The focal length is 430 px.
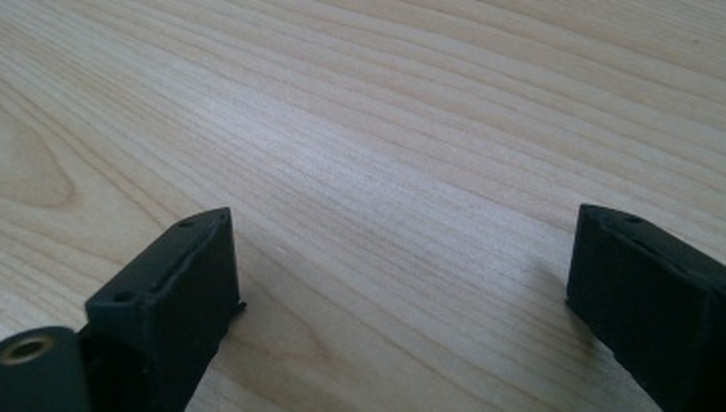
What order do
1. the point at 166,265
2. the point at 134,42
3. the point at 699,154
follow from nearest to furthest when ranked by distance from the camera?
the point at 166,265 → the point at 699,154 → the point at 134,42

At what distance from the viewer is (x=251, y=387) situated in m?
0.09

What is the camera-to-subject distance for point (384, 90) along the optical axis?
13.3 cm

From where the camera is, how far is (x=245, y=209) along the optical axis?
0.11m

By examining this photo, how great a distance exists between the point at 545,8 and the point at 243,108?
111mm

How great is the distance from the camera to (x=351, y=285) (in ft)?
0.34

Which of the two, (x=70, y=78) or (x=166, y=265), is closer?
(x=166, y=265)

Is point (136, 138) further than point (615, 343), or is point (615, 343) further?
point (136, 138)

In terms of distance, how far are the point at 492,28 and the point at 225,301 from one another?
0.405 ft

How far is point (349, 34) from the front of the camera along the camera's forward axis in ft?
0.48

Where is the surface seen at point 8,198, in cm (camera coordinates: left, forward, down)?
(9.5, 11.5, -0.2)

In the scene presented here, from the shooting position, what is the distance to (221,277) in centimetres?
8.1

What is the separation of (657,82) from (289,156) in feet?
0.39

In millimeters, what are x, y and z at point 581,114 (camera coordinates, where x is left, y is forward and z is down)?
(-66, 129, -28)

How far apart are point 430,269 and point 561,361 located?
0.116 feet

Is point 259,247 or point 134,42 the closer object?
point 259,247

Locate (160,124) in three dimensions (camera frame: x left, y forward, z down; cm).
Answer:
(6.0, 12.7, -2.4)

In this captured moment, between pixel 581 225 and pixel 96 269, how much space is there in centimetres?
11.1

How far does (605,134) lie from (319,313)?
97 mm

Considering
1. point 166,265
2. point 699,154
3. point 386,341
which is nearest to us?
point 166,265

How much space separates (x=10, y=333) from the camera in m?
0.10

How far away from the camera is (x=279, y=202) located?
115mm

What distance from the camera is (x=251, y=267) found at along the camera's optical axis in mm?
106
